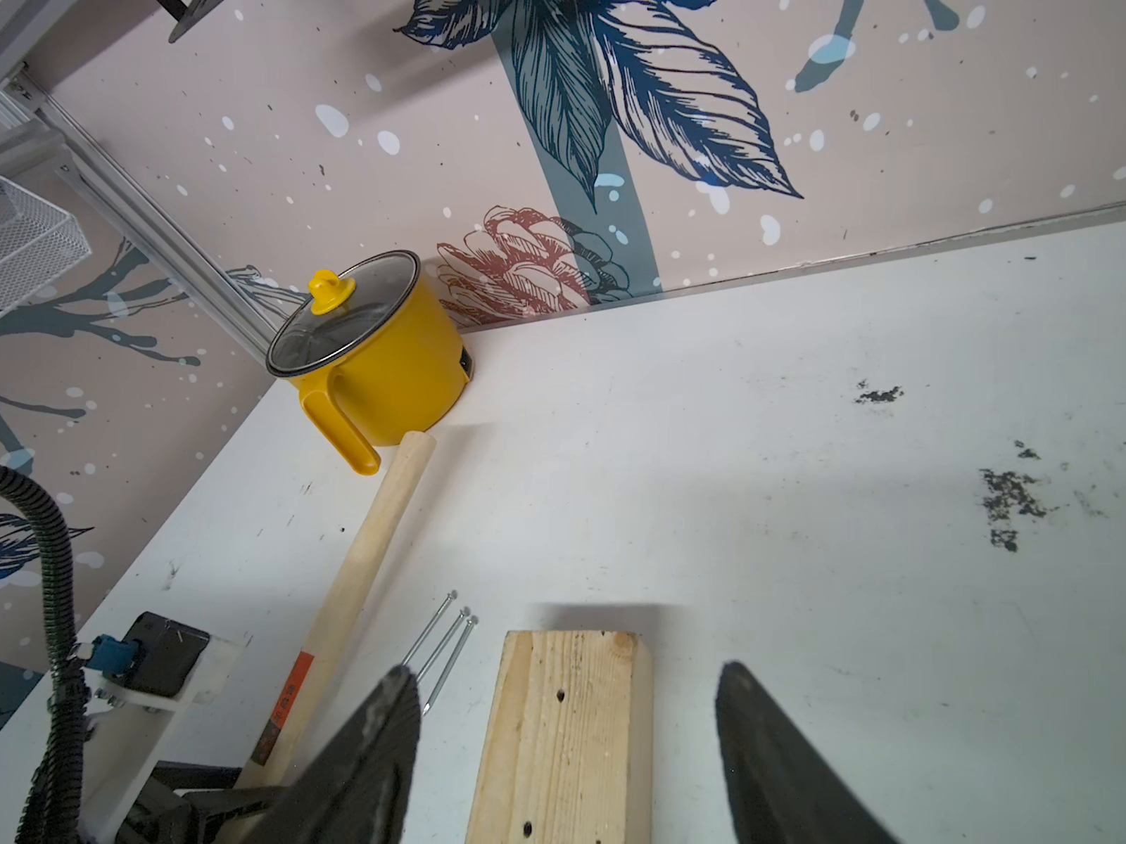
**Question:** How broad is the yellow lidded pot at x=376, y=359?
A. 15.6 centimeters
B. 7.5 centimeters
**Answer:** A.

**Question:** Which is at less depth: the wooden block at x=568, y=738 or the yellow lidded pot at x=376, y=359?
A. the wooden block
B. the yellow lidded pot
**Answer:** A.

